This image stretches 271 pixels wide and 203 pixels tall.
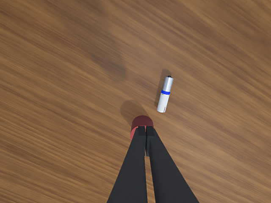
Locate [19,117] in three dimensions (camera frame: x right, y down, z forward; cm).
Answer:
(-16.2, 2.3, 20.5)

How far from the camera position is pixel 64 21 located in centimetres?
16.1

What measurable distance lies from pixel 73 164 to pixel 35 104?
0.350ft

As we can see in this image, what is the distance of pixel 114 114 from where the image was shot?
0.196 m

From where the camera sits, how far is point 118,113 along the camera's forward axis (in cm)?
19.5

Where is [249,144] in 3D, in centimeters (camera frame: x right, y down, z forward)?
(15.7, 5.9, 20.2)

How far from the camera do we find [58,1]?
0.155 m

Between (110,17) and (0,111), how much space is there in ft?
0.644

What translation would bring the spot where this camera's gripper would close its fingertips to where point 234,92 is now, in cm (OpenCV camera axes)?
(11.1, -4.4, 4.0)

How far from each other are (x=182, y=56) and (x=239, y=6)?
7.1cm

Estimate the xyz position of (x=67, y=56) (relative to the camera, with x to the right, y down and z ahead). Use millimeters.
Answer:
(-81, -54, 173)

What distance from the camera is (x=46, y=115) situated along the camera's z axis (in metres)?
0.202

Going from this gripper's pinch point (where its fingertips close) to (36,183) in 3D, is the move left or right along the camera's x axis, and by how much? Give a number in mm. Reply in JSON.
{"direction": "left", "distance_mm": 175}

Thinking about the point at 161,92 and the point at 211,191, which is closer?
the point at 161,92

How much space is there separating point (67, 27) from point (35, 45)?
4.5 centimetres

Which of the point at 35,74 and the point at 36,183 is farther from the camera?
the point at 36,183

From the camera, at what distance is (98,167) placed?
22.9 centimetres

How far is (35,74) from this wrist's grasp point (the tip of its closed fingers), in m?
0.155

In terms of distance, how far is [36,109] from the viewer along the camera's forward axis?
20.0cm

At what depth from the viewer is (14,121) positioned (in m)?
0.207

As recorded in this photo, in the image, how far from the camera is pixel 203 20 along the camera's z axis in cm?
15.4

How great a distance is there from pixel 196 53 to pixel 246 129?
0.124 m

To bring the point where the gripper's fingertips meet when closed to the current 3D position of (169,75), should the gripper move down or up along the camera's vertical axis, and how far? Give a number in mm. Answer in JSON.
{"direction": "up", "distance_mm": 63}

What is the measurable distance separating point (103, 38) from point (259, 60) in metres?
0.178
